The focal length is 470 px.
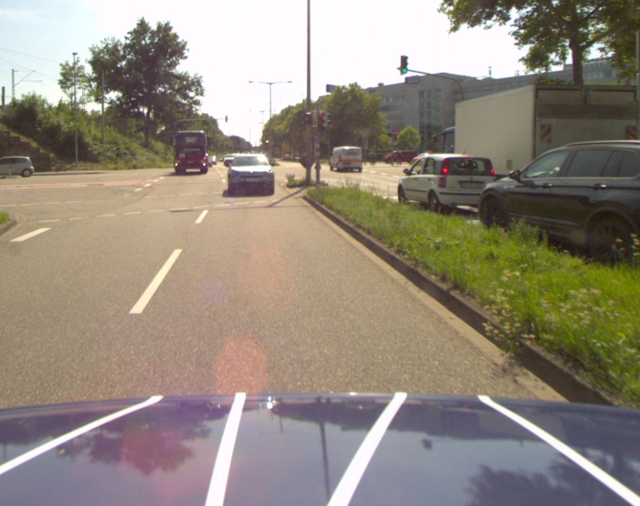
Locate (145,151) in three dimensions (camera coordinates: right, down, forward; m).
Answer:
(-20.16, -11.21, 50.48)

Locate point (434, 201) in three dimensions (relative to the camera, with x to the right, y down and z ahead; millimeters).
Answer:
(2646, -1305, 12208)

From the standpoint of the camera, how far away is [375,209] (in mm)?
11691

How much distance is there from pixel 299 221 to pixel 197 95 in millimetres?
64479

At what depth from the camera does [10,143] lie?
33.1 metres

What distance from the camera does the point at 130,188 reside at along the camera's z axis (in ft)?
70.5

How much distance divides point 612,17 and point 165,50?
57.4 m

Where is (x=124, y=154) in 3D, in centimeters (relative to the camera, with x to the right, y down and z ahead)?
(-1952, -926, 4325)

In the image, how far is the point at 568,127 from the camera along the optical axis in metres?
12.0

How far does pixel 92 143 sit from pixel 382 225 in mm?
39469

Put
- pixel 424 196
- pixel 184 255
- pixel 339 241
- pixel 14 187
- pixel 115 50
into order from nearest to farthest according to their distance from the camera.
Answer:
pixel 184 255
pixel 339 241
pixel 424 196
pixel 14 187
pixel 115 50

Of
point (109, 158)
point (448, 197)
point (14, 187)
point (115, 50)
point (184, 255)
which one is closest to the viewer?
point (184, 255)

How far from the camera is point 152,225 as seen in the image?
35.7 ft

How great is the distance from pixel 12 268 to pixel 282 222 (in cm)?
611

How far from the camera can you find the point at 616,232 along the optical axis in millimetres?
6540

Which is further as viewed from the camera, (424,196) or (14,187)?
(14,187)

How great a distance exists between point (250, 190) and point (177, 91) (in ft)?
180

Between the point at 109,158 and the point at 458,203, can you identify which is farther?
the point at 109,158

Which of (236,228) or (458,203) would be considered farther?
(458,203)

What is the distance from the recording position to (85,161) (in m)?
39.5

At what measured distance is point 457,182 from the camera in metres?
11.9

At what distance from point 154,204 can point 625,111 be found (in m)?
13.2

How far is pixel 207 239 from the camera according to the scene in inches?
358
